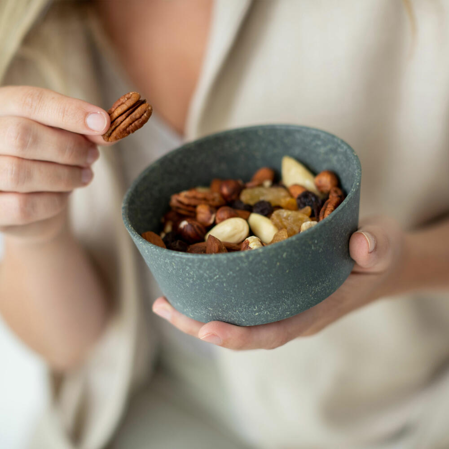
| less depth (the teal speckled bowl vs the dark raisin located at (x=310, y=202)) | The teal speckled bowl |
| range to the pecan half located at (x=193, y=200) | 15.3 in |
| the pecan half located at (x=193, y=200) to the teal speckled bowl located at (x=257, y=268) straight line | 3.6 in |
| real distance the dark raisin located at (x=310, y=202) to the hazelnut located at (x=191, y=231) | 2.8 in |
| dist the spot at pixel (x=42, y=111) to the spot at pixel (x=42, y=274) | 8.2 in |
